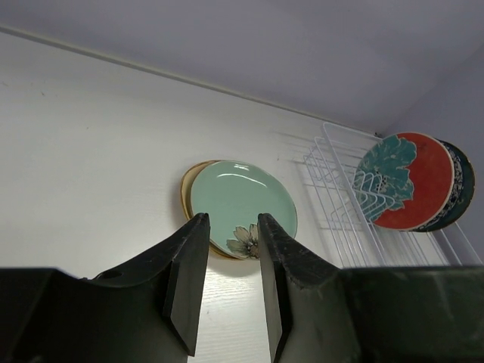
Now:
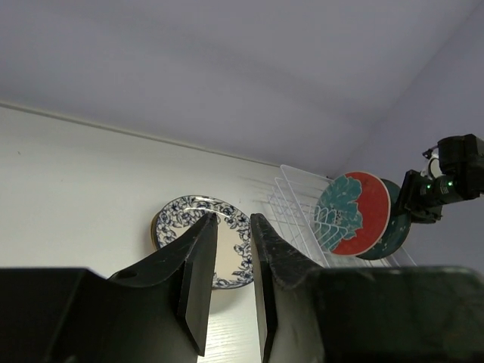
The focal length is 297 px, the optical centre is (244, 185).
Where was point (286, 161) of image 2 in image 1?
[329, 114]
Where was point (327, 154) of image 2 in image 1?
[377, 108]
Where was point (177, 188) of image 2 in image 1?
[208, 144]
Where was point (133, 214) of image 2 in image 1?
[160, 173]
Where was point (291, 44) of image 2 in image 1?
out of view
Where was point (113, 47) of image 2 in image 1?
out of view
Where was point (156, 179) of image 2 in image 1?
[185, 133]
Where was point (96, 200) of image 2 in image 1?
[121, 156]
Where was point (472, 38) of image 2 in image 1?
out of view
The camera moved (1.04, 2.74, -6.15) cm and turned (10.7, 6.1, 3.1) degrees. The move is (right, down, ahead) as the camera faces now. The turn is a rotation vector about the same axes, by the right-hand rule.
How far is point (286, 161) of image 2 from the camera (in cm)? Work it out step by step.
Match in image 1: (329, 114)
Lens distortion: small
With the camera's turn undone = (329, 114) rotated by (-10.7, -6.1, -3.1) degrees = (292, 168)
Parallax in y = 168 - 161 = 7 px, too small to triangulate
Depth ≈ 102.9 cm
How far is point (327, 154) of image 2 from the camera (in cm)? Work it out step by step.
Match in image 1: (377, 108)
Lens distortion: small
With the camera's turn undone = (377, 108) rotated by (-10.7, -6.1, -3.1) degrees = (335, 161)
Parallax in x = 335 - 327 = 8 px, too small to triangulate
Depth ≈ 107.1 cm
